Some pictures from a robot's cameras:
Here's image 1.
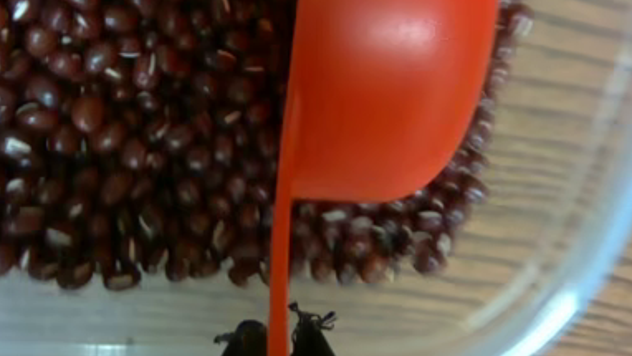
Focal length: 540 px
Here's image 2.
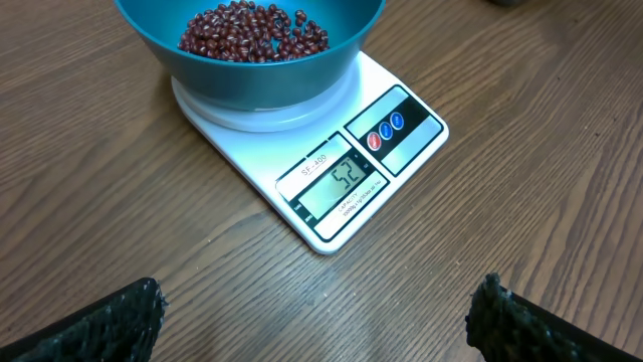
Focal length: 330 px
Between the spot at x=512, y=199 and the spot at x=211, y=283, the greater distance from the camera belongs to the spot at x=512, y=199.
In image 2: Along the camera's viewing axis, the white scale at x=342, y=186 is 23.2 cm out.
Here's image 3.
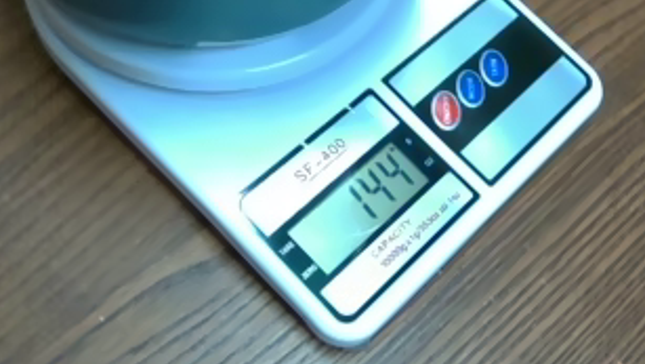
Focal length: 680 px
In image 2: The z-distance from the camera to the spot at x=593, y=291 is 23.3 cm.
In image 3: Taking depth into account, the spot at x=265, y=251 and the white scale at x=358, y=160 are 4.6 cm apart.
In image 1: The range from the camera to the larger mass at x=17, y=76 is 10.3 cm.
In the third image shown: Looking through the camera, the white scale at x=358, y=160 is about 23.8 cm away.
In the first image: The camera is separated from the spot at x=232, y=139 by 11.7 cm.
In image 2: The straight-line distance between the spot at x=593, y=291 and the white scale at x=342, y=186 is 19.7 cm.
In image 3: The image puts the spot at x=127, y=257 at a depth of 23.7 cm.
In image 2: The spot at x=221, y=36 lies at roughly 24.4 cm from the camera.
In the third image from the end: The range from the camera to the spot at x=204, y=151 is 11.6 cm.
